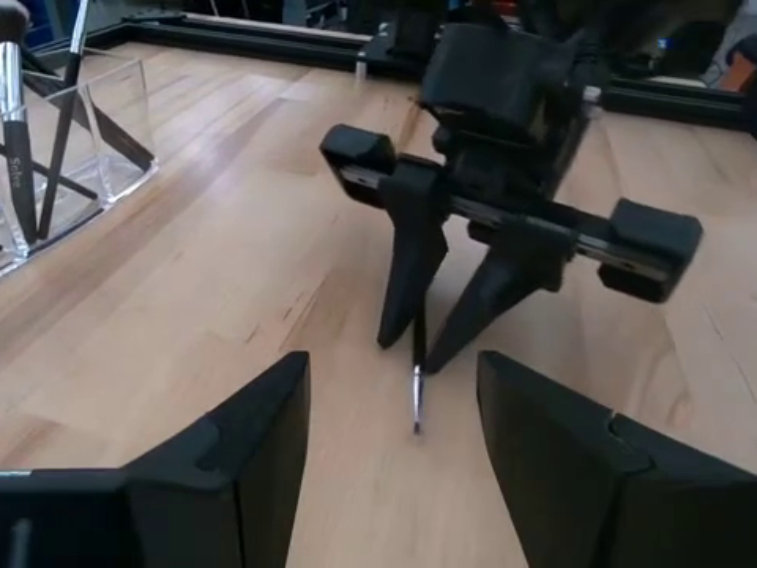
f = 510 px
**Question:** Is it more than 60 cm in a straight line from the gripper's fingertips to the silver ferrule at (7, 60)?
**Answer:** No

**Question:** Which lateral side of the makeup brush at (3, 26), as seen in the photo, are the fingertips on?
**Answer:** Right

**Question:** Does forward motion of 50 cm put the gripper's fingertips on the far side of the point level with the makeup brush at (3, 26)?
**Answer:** Yes

